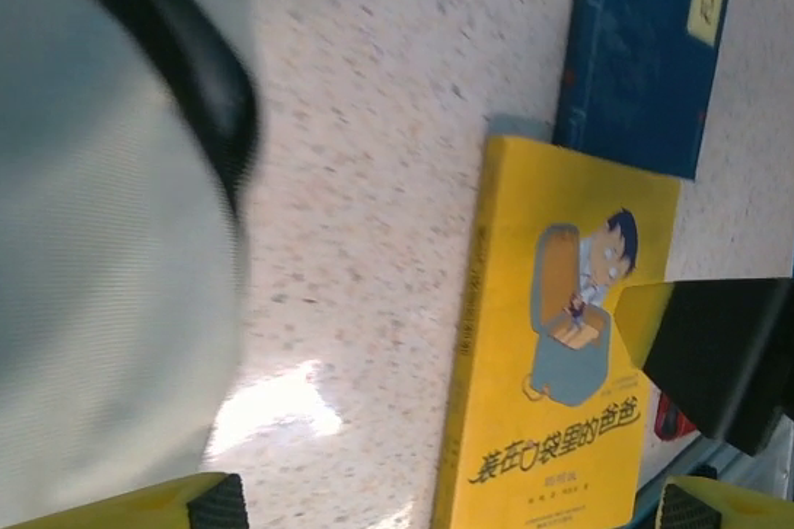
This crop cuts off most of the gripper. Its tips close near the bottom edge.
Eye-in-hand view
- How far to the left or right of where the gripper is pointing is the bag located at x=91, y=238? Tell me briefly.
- Roughly 74 millimeters left.
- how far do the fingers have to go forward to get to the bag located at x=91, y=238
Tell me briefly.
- Something like 40 millimeters.
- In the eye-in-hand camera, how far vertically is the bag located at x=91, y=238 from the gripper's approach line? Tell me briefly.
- Target offset 31 millimeters up.
